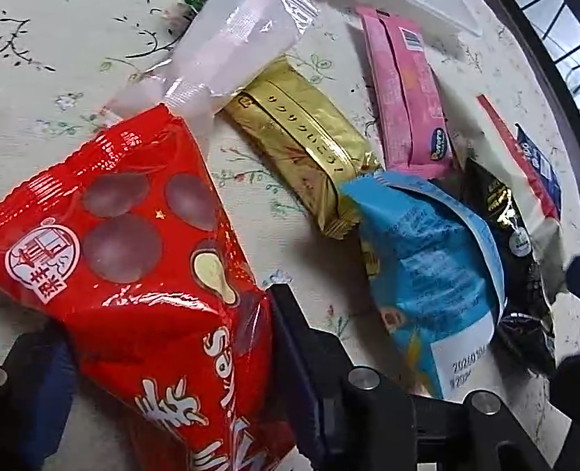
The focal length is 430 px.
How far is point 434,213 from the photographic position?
16.1cm

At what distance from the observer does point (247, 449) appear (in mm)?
104

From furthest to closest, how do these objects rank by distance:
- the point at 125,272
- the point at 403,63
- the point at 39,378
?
the point at 403,63, the point at 125,272, the point at 39,378

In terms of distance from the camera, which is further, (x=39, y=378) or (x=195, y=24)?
(x=195, y=24)

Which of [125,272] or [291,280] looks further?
[291,280]

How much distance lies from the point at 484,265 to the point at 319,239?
0.233ft

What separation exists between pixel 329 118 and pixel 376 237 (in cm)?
6.2

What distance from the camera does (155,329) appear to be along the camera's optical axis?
0.292 feet

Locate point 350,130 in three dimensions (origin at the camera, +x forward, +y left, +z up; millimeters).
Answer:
(189, -29, 46)

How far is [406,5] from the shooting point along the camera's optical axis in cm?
28.5

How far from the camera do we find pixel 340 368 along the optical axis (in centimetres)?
9.1

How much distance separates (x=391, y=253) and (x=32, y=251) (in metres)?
0.118

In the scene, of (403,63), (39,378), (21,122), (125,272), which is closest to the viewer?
(39,378)

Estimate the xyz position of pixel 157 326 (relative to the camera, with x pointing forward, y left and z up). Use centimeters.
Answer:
(8.9, 2.8, -2.0)

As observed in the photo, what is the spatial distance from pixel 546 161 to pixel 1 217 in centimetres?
35.4

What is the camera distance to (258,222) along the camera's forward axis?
173 mm

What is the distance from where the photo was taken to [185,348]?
0.297 ft

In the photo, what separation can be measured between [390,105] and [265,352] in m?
0.172

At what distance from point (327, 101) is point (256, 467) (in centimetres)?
15.4

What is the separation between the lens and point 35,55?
145mm

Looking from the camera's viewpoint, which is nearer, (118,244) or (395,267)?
(118,244)

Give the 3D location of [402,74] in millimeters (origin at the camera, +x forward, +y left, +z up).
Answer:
(237, -70, 91)

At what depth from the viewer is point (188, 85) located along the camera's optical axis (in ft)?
0.492
